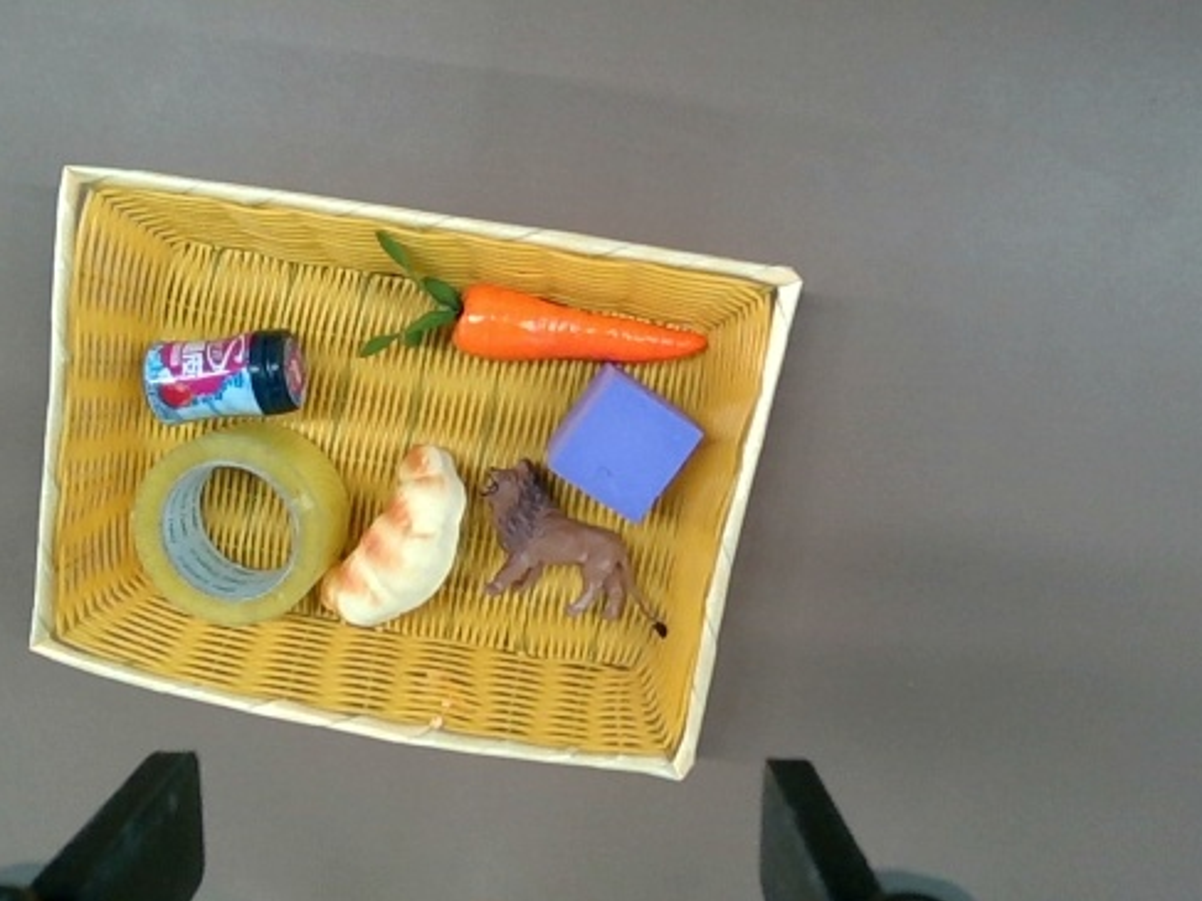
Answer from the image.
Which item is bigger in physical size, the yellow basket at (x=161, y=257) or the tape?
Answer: yellow basket
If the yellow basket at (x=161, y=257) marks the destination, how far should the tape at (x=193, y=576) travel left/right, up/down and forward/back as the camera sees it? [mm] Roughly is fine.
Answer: left by 21, up by 186 and forward by 6
